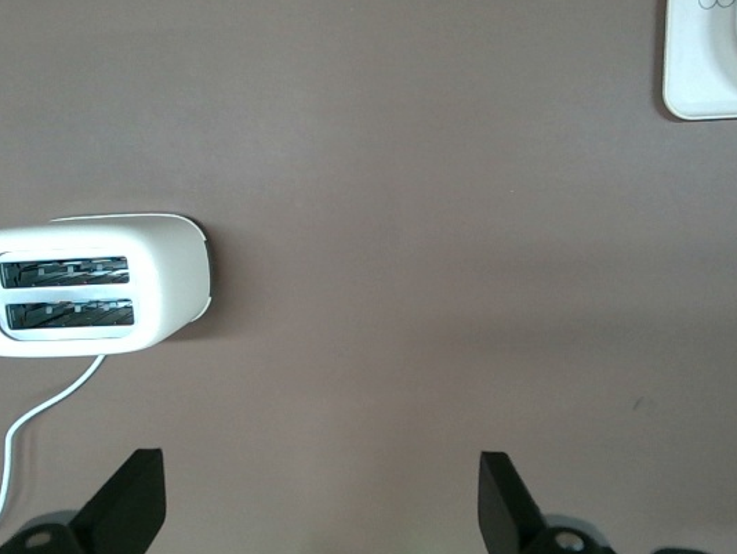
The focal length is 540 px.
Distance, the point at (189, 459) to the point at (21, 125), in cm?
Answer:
Around 47.3 centimetres, point to point.
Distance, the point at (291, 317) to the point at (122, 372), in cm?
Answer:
Around 23.8 centimetres, point to point.
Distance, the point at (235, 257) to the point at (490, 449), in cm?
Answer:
Around 41.2 centimetres, point to point.
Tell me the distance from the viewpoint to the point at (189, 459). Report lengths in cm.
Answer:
Depth: 70.7 centimetres.
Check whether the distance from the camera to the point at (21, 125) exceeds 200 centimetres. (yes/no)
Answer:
no
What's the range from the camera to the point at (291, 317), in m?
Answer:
About 0.674 metres.
